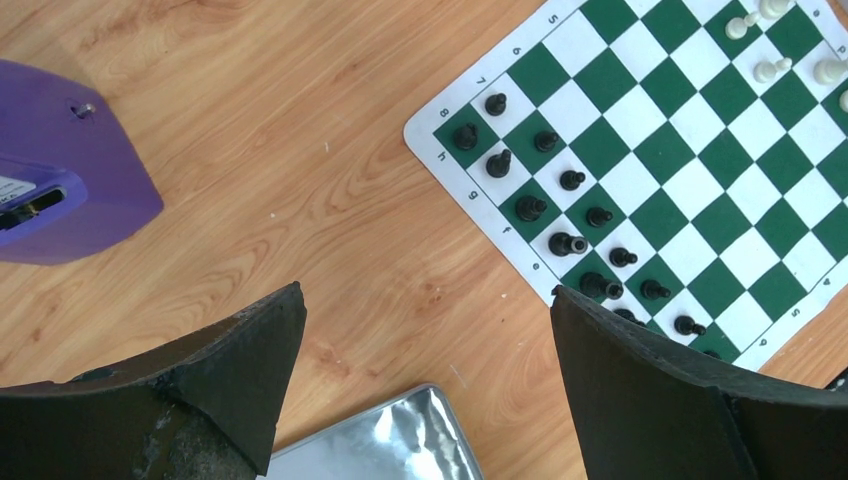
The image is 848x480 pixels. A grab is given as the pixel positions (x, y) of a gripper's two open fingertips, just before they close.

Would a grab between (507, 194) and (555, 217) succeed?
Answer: Yes

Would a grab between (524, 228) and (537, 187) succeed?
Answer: Yes

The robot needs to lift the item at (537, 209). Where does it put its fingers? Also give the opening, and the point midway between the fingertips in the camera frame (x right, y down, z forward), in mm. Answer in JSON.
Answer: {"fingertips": [[508, 199], [549, 220]], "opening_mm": 35, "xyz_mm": [73, -26, 325]}

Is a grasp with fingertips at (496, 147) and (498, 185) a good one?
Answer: Yes

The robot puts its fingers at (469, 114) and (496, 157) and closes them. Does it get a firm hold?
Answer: No

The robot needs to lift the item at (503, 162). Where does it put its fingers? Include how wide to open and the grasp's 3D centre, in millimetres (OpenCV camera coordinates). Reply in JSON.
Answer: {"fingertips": [[483, 145], [511, 187]], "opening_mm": 38, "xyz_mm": [49, -58, 324]}

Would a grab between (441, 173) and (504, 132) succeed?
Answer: No

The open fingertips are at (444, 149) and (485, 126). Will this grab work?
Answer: Yes

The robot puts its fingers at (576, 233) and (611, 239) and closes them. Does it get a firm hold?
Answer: No

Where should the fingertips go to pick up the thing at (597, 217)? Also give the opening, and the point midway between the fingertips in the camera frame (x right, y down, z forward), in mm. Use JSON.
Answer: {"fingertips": [[579, 216], [615, 216]], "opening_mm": 29, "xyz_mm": [127, -21, 332]}

